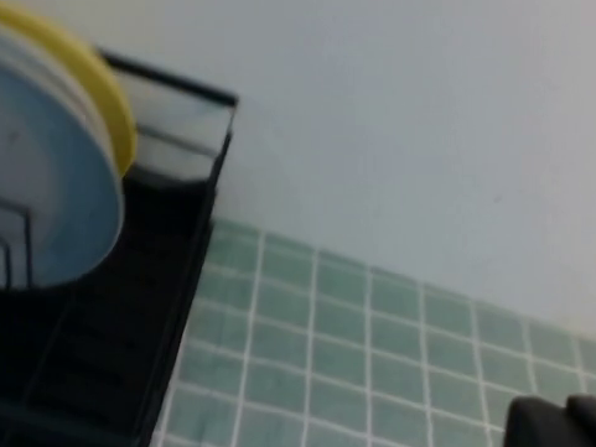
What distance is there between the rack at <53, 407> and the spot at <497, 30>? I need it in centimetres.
38.0 cm

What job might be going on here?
Possibly racking or unloading dishes

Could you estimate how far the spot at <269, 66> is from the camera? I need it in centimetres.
54.5 cm

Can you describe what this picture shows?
A blurry view of a black rack holding a pale blue plate, with white and yellow ones behind it, beside a green tiled surface and a plain white area.

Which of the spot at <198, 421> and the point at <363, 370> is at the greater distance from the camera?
The point at <363, 370>

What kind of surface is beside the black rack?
Green tiles with pale grout lines

